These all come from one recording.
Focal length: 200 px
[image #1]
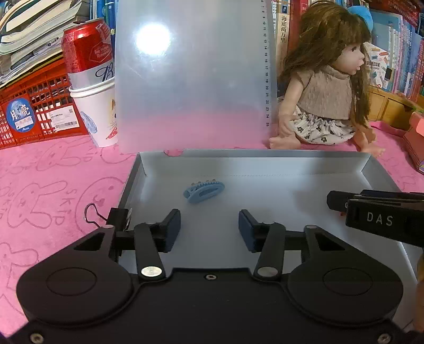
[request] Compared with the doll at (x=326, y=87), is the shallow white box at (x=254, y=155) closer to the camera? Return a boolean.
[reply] True
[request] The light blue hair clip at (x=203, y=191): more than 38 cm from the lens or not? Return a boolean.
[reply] False
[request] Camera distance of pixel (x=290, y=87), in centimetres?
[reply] 25.9
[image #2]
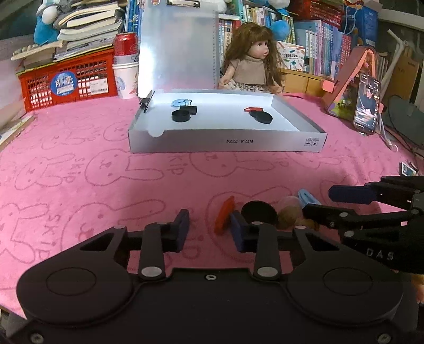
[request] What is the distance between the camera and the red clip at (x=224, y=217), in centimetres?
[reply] 16.7
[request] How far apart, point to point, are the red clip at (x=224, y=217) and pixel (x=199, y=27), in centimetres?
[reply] 53.1
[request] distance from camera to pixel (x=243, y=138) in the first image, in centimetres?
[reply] 26.6
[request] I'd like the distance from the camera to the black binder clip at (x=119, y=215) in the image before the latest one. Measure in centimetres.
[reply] 13.3
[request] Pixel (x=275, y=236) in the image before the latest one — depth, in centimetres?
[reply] 8.4
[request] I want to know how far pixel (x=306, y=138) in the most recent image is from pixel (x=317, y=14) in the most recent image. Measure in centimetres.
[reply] 62.6
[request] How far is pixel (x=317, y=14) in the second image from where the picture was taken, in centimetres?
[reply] 49.2
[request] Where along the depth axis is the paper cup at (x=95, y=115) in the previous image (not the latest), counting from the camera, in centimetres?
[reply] 22.4
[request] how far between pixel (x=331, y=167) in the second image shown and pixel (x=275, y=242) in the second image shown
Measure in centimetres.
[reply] 24.4
